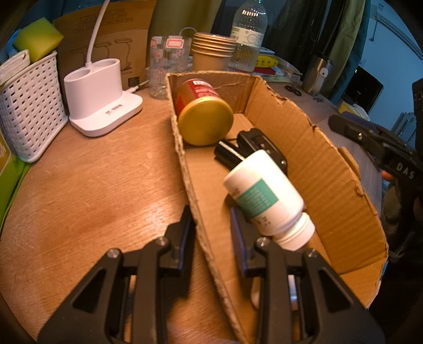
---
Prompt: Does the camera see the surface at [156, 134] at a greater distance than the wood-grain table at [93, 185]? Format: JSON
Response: {"answer": true}

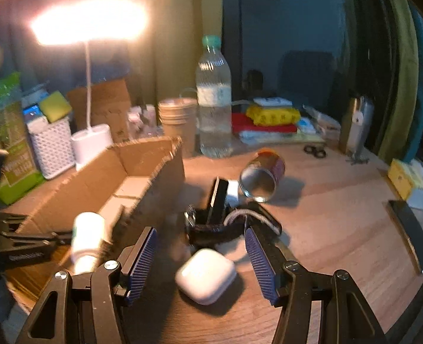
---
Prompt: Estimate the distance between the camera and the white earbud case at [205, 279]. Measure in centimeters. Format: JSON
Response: {"answer_cm": 13.5}

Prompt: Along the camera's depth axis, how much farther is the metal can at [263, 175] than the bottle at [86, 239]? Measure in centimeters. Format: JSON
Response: {"answer_cm": 11.2}

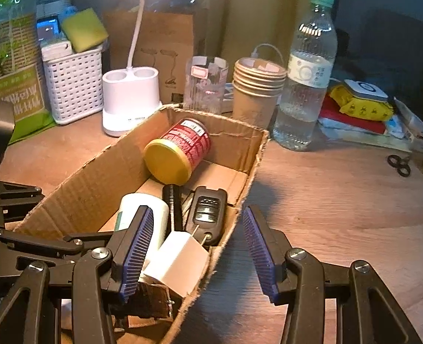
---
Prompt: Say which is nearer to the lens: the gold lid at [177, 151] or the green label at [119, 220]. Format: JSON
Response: {"answer": "green label"}

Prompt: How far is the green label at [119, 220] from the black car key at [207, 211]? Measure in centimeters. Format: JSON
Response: {"answer_cm": 8.3}

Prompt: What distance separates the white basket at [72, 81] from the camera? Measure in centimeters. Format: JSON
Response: {"answer_cm": 28.3}

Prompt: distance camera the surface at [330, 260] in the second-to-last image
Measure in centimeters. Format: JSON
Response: {"answer_cm": 16.2}

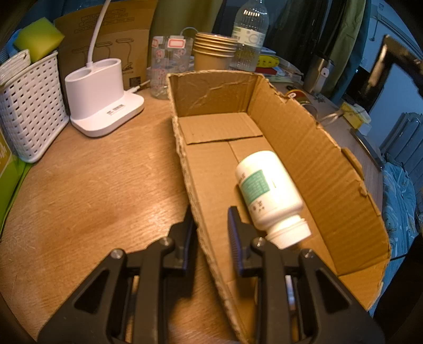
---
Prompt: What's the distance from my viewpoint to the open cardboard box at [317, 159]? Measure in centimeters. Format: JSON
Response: {"answer_cm": 13.2}

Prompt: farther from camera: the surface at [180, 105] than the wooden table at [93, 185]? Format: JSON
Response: {"answer": true}

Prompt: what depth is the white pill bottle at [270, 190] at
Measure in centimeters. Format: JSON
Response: {"answer_cm": 10.6}

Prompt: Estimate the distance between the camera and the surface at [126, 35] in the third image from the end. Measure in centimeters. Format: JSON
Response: {"answer_cm": 32.8}

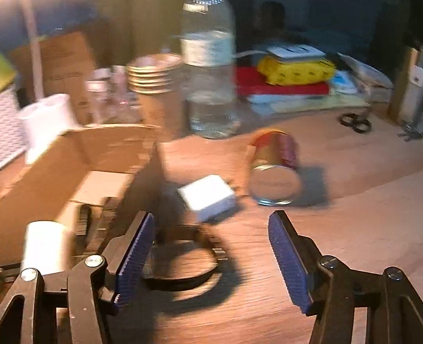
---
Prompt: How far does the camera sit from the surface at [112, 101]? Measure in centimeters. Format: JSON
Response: {"answer_cm": 28.8}

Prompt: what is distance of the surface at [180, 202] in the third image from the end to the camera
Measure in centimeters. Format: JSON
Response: {"answer_cm": 22.4}

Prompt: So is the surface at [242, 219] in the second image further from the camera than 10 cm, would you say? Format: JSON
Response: {"answer": true}

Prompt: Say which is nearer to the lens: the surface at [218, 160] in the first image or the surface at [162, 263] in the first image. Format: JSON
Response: {"answer": "surface at [162, 263] in the first image"}

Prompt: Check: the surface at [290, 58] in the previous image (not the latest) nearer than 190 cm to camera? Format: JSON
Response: {"answer": true}

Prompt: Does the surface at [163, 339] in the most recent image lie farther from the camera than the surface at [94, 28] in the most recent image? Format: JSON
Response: {"answer": false}

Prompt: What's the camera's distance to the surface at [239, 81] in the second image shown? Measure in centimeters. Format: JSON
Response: {"answer_cm": 55.9}

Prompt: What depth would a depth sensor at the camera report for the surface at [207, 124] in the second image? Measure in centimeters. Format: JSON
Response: {"answer_cm": 33.4}

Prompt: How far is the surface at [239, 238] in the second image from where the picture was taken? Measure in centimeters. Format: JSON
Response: {"answer_cm": 20.1}

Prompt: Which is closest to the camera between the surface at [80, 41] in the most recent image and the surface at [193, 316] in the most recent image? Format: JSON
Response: {"answer": "surface at [193, 316] in the most recent image"}

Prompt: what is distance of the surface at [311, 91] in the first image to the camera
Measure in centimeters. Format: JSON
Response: {"answer_cm": 44.1}

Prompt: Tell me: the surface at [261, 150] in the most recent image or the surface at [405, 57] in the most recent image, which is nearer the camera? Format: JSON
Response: {"answer": "surface at [261, 150] in the most recent image"}

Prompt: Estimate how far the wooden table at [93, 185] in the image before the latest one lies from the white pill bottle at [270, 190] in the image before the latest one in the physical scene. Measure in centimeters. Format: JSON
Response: {"answer_cm": 15.4}

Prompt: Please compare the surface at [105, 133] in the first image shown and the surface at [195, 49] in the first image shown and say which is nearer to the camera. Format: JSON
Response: {"answer": "surface at [105, 133] in the first image shown"}

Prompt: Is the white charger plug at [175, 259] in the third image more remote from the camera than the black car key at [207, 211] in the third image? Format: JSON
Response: {"answer": false}

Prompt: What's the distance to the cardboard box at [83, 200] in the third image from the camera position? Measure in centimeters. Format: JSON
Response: {"answer_cm": 18.0}

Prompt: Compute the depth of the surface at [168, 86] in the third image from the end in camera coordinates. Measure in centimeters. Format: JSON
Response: {"answer_cm": 37.0}

